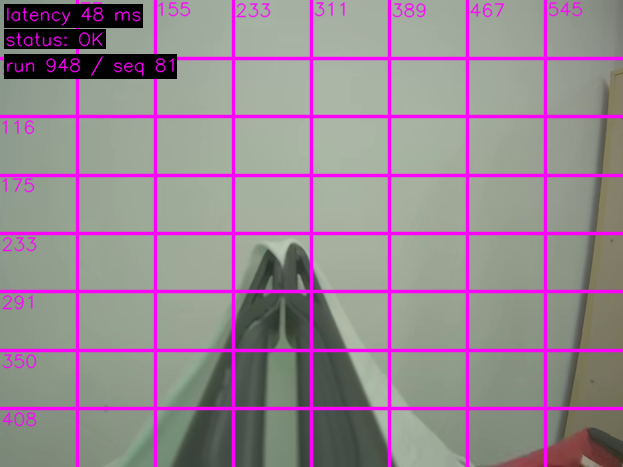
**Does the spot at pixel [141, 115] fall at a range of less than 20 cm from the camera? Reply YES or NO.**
NO.

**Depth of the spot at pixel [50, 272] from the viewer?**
37.5 cm.

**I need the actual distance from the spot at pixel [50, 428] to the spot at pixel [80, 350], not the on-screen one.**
10.8 cm.

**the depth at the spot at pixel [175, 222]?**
45.8 cm.

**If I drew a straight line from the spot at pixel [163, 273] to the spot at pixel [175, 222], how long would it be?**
7.9 cm.

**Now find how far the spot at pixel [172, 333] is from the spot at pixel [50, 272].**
18.5 cm.

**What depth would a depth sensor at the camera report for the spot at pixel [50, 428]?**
36.2 cm.

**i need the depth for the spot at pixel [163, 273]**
45.1 cm.

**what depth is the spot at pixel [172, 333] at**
45.5 cm.

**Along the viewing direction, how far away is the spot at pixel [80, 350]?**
38.8 cm.

